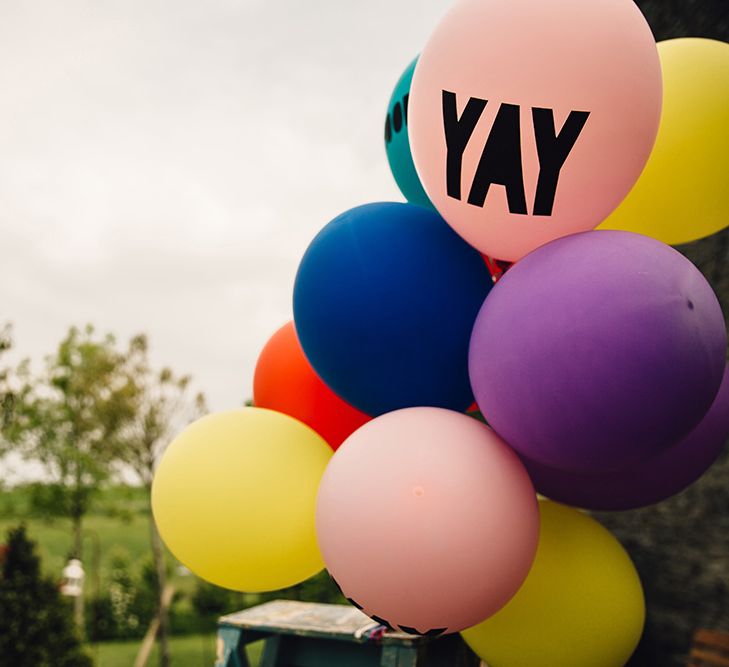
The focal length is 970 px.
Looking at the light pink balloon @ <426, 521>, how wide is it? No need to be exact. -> 10 in
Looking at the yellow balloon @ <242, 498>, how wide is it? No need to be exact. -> 9 in
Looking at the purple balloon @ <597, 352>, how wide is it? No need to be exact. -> 11 in
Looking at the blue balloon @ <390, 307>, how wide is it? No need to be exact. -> 10 in
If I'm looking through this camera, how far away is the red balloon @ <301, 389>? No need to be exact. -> 56 in
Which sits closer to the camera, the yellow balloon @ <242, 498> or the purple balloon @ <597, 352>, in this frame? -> the purple balloon
